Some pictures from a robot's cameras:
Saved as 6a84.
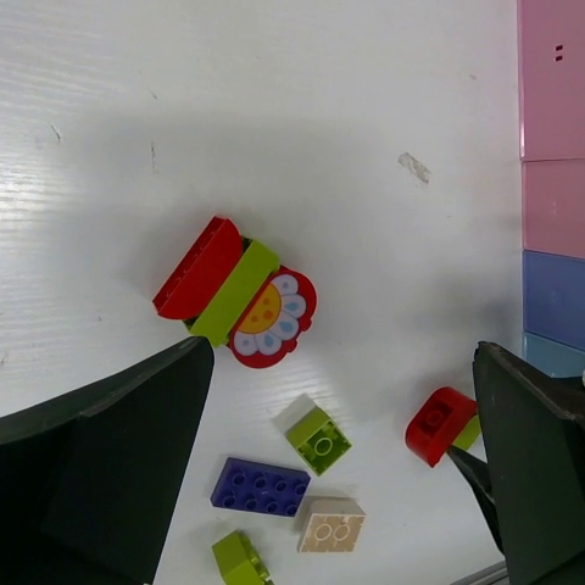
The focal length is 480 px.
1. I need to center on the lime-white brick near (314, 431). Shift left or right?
left
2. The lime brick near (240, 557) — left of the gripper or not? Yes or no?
yes
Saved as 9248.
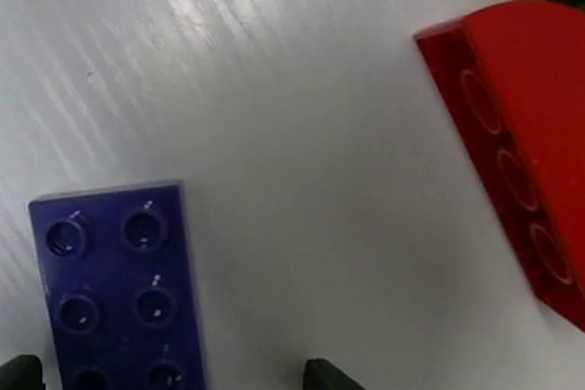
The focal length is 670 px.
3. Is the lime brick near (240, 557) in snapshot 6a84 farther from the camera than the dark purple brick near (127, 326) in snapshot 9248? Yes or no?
yes
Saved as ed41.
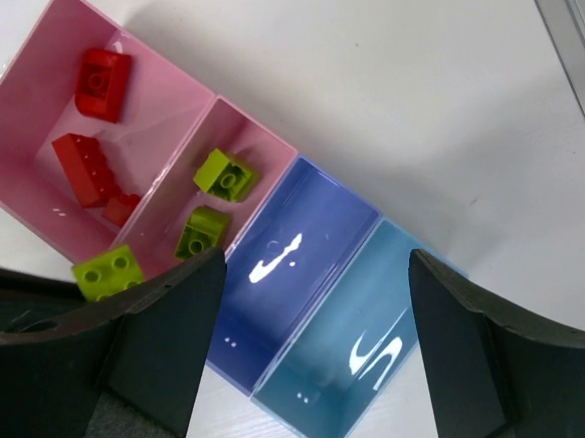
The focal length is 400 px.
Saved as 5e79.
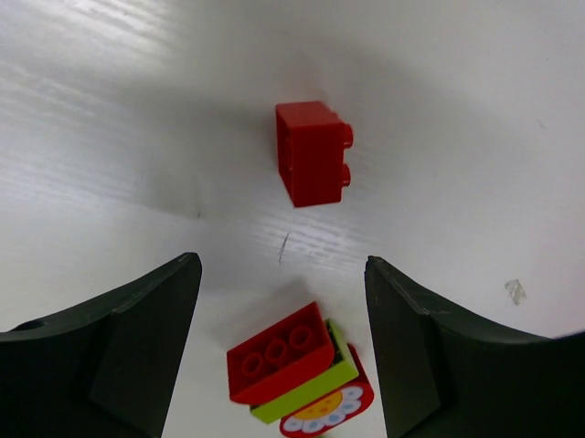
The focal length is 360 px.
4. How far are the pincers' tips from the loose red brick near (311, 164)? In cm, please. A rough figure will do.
4 centimeters
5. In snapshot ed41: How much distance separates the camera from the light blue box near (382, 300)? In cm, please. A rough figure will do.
35 centimeters
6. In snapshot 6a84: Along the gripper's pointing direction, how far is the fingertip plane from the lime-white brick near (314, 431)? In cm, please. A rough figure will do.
5 centimeters
